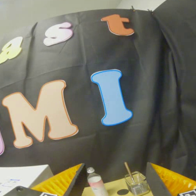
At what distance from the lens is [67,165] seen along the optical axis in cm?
51.7

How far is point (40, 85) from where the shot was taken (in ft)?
1.924

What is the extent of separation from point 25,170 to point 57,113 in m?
0.324

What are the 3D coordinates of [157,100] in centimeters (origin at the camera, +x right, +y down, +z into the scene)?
(31.8, 0.9, 61.5)

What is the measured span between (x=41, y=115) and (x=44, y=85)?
0.535 feet

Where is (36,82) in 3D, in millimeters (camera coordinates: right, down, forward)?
(-318, -100, 591)

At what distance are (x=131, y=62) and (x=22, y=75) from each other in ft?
1.988

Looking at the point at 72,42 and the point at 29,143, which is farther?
the point at 72,42

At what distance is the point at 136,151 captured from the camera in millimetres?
562

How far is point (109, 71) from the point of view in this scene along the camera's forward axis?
2.054ft

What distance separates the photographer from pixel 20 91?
1.871ft

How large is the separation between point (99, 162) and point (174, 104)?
1.764 ft

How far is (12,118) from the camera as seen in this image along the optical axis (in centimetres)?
52.1

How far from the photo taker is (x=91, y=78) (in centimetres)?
61.2

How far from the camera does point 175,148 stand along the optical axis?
1.961ft

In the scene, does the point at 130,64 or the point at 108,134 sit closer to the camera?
the point at 108,134

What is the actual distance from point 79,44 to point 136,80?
15.83 inches

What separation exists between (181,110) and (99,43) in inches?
25.40

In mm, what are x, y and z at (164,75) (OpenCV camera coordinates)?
(374, -158, 640)

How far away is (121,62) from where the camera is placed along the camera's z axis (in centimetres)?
64.7

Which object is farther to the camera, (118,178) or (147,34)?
(147,34)
